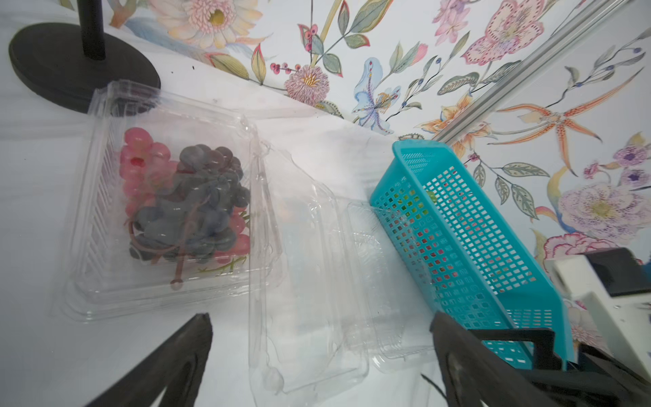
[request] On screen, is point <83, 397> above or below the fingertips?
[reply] Below
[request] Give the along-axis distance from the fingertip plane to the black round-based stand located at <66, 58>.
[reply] Approx. 7.4 in
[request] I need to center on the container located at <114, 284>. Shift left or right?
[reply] Left
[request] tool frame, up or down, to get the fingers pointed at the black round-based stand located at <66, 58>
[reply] Up
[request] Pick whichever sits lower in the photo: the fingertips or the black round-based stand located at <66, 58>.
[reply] The fingertips
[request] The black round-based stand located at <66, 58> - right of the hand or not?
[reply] No
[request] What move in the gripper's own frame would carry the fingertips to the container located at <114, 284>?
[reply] Left 6.1 in, down 1.6 in, forward 2.4 in
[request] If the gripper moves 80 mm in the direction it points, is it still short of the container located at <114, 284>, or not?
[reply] No
